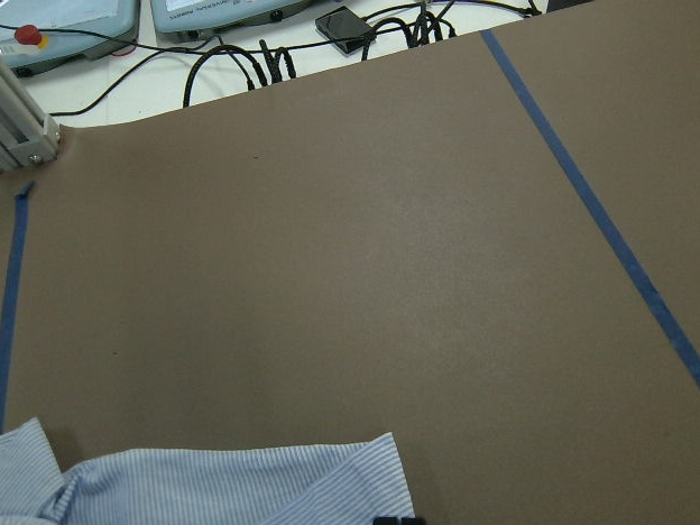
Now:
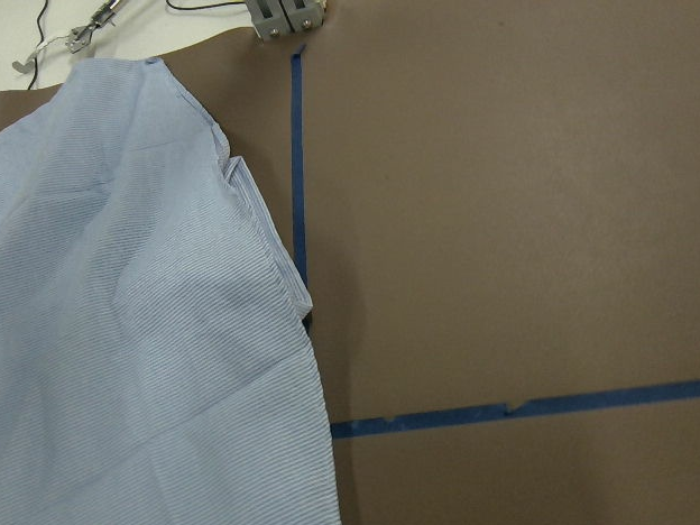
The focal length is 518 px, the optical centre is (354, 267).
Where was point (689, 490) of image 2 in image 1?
out of view
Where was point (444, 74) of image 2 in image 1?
[187, 229]
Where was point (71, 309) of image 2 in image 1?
out of view
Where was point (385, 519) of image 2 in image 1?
out of view
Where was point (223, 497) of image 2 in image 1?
out of view
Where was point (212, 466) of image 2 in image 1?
out of view
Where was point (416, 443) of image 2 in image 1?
out of view
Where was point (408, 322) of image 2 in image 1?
out of view
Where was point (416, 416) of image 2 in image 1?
out of view
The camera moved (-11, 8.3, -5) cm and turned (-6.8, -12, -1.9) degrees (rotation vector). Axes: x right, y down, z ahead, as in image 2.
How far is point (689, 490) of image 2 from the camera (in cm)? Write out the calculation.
Match in image 1: out of view, so can't triangulate
Estimated depth ≈ 26.1 cm
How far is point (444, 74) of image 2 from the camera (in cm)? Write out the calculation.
Match in image 1: (187, 229)
Lens distortion: small
Without the rotation = (187, 229) rotated by (6.8, 12, 1.9) degrees = (301, 166)
Disparity in x = 301 − 444 = -143 px
Pixels from centre = 301 − 354 = -53 px
Depth = (focal length × move right − pixels from centre × move ahead) / disparity = (518 × (-11) − (-53) × (-5)) / (-143) = (-5698 − 265) / (-143) = -5963 / (-143) = 41.7 cm
